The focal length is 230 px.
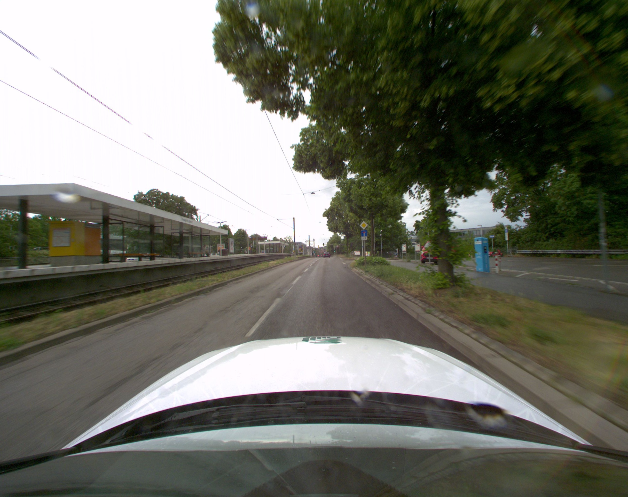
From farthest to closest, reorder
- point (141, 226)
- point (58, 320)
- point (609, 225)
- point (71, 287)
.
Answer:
point (609, 225) > point (141, 226) > point (71, 287) > point (58, 320)

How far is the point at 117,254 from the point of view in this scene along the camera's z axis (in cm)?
1300

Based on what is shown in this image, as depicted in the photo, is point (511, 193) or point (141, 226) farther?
point (511, 193)

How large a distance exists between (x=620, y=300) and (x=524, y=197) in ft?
79.8

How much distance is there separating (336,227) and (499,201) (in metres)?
21.0

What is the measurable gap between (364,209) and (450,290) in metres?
12.1

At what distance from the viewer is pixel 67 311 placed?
20.4 feet

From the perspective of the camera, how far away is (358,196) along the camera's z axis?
16.1m

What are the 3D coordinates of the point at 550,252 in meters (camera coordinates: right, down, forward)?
(22.47, 0.49, 22.73)

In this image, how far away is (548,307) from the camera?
490 centimetres

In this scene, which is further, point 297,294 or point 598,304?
point 297,294

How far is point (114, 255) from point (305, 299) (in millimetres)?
12365

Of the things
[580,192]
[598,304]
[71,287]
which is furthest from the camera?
[580,192]

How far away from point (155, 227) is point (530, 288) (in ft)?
66.3

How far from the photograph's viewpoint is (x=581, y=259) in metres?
18.3

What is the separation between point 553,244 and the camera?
22.9 m

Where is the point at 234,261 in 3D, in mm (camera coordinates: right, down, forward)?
(-9434, 1577, 26368)

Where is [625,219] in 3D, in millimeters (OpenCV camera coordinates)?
(23716, -2138, 18117)

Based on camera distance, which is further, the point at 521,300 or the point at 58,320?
the point at 521,300

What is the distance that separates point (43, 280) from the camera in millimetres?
7598

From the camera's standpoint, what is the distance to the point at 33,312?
653cm

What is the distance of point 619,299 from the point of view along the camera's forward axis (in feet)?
17.9

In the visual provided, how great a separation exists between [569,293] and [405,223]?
205ft
